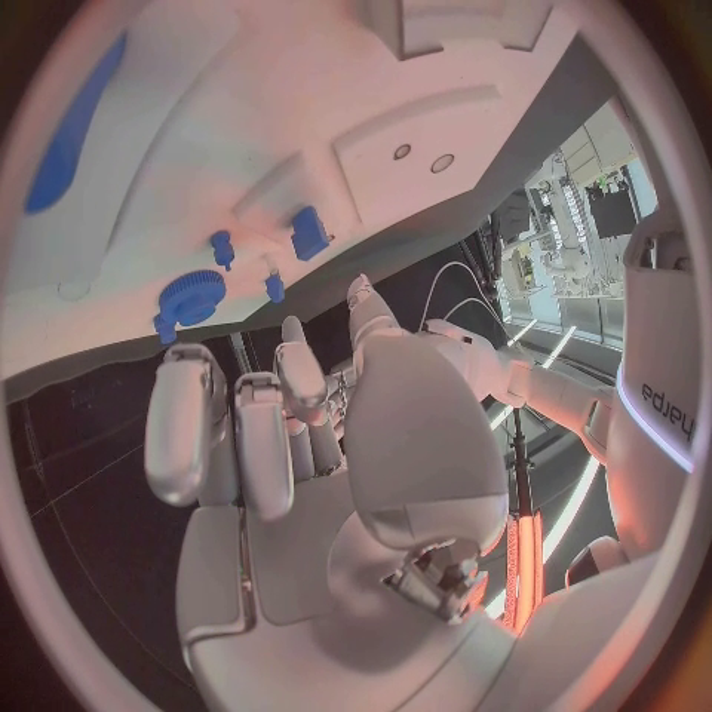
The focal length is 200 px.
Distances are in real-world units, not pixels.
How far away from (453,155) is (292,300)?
319 millimetres

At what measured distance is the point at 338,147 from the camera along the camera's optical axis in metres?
0.087

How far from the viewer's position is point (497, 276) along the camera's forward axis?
552 mm

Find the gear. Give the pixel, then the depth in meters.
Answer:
(190, 297), 0.128 meters

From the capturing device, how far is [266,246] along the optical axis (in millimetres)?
156

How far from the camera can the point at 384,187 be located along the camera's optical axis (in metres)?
0.139

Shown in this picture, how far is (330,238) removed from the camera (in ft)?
0.589

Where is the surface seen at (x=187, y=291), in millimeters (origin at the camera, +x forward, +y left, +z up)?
(122, 124, 40)

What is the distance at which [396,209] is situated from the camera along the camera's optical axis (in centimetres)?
19.1

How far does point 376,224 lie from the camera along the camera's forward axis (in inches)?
8.27

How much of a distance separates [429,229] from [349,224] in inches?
8.22

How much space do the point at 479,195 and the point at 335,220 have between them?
0.796 ft

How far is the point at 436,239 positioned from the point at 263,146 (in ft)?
1.426

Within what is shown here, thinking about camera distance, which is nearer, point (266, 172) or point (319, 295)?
point (266, 172)

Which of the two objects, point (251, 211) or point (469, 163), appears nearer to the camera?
point (251, 211)

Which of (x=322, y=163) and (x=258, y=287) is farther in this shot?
(x=258, y=287)

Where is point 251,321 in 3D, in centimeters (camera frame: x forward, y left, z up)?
(35.4, 18.5, 5.3)

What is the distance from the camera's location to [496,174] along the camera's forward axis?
0.171m
